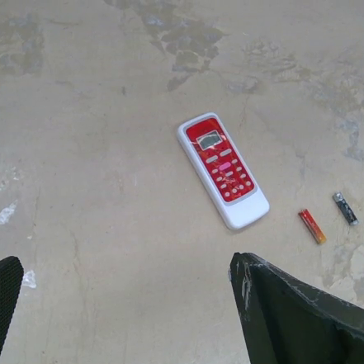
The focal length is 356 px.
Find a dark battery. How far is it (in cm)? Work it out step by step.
Location: (345, 208)
Edge pixels: (335, 193), (355, 225)
Size in the image = sqrt((355 - 335)^2 + (225 - 193)^2) = 38 px
Actual size ≈ 4.4 cm
Distance = focal length * actual size / size in the image = 356 * 4.4 / 38 = 41.2 cm
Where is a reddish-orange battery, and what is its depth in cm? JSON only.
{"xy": [312, 225], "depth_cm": 40.7}
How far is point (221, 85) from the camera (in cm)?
43.8
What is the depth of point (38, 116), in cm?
39.0
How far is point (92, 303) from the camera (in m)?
0.355
